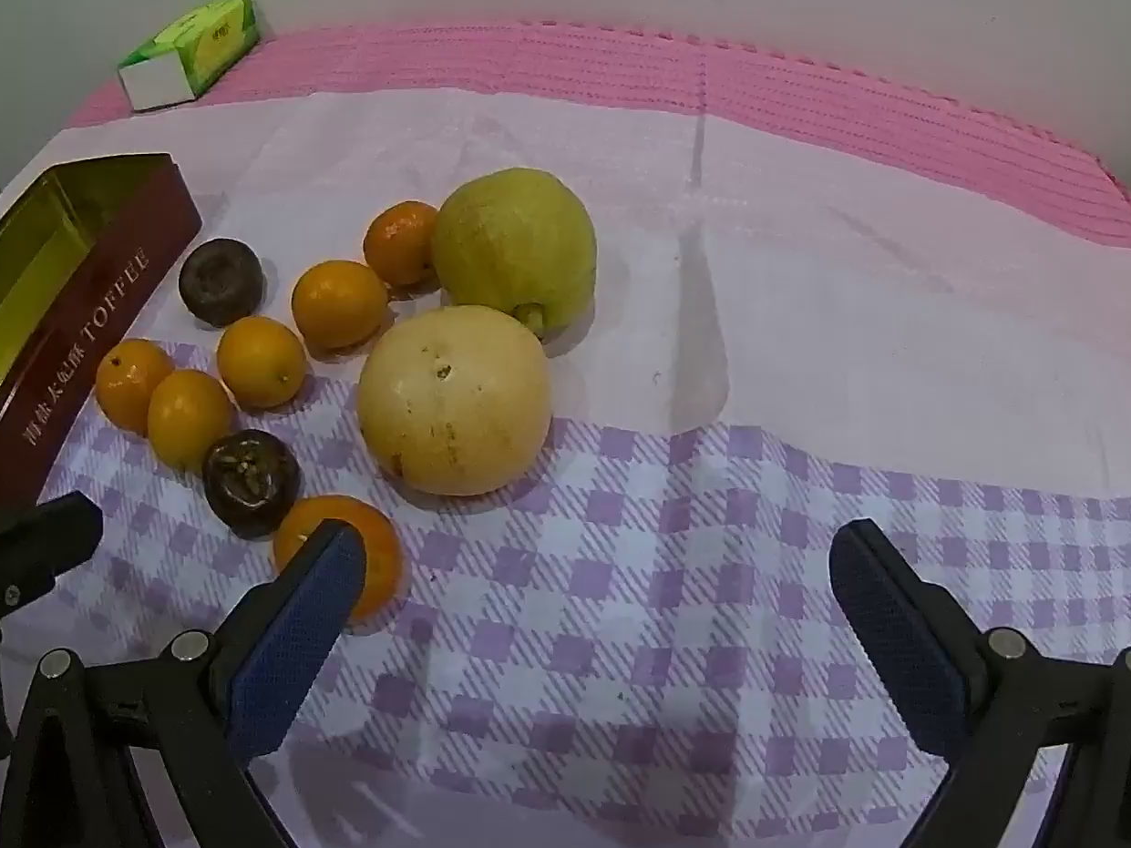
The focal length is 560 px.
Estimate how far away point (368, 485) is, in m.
0.189
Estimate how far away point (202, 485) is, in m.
0.180
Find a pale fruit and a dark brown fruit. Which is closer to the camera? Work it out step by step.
Pale fruit: at (456, 383), depth ≈ 16.3 cm
Dark brown fruit: at (223, 281), depth ≈ 21.7 cm
Comparison: 16.3 < 21.7
Closer to the camera: pale fruit
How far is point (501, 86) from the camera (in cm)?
36.4
